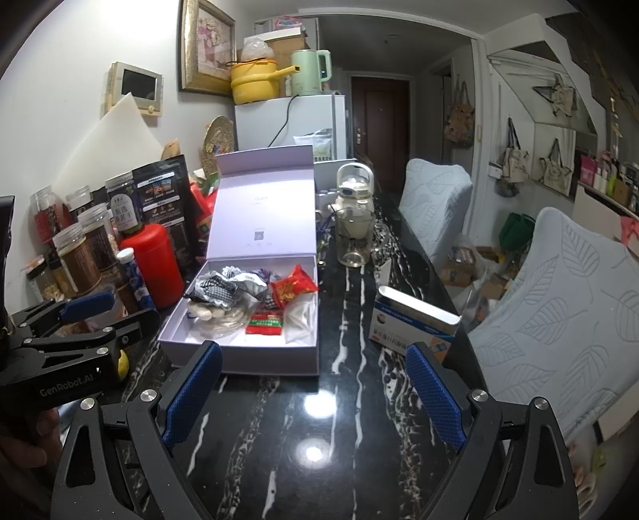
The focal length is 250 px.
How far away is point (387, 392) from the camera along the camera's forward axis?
274mm

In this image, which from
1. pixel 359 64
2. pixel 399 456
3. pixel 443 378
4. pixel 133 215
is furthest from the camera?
pixel 359 64

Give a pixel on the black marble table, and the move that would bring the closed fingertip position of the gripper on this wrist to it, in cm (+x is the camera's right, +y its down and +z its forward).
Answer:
(359, 400), offset (5.4, 11.9, 14.0)

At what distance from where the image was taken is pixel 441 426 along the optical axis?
0.074 metres

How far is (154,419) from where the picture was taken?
6.1 cm

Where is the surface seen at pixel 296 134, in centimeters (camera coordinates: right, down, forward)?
(-8.0, -61.7, 97.6)

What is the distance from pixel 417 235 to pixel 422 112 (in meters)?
3.228

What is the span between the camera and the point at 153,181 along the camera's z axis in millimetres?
410

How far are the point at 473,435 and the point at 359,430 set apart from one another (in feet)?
0.724

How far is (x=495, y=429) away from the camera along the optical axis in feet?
0.173

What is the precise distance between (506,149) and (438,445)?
207.5 centimetres

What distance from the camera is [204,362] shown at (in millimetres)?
98

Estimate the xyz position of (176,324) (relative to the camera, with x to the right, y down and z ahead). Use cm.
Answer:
(-21.4, 8.0, 33.4)

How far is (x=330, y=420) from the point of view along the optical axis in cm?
24.8

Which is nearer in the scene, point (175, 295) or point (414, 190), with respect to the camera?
point (175, 295)

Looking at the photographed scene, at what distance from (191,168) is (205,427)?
34.86 inches

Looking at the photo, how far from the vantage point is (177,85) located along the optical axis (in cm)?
58.9

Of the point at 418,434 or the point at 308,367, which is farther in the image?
the point at 308,367
